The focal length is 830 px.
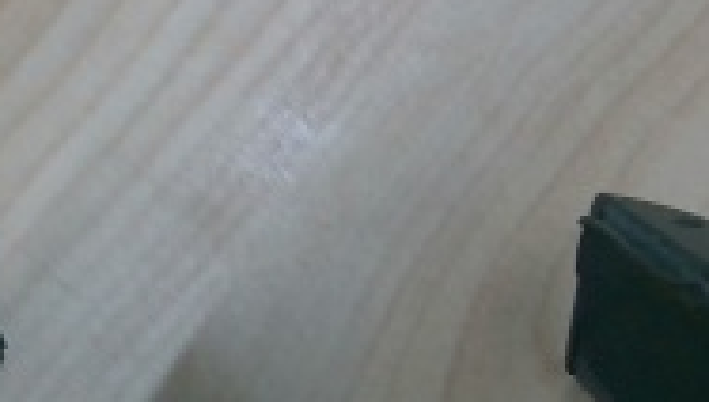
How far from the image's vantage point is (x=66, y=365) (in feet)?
0.392

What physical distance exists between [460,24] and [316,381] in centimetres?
5.8

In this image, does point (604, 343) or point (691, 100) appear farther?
point (691, 100)

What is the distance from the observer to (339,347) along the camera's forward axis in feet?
0.379

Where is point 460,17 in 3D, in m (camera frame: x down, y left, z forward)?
(-0.028, -0.015, 0.131)

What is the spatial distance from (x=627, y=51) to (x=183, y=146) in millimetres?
66

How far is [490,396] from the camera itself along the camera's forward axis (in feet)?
0.364

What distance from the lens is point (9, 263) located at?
127mm

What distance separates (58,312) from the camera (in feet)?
0.402

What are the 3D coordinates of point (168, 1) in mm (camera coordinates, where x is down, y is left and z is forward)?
(-34, 32, 140)

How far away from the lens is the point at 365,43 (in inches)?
5.17

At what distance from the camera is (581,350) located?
0.111 metres

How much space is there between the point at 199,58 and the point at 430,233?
0.158ft

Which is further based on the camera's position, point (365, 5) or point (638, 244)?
point (365, 5)

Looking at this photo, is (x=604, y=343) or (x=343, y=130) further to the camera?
(x=343, y=130)

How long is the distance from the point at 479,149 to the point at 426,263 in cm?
1.8

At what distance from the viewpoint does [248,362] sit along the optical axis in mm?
116

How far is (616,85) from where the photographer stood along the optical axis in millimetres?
124

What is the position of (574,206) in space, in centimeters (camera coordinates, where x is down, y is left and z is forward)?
(0.1, -2.9, 11.9)

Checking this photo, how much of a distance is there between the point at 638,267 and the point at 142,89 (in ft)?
0.270

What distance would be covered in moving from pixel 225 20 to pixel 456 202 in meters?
0.049
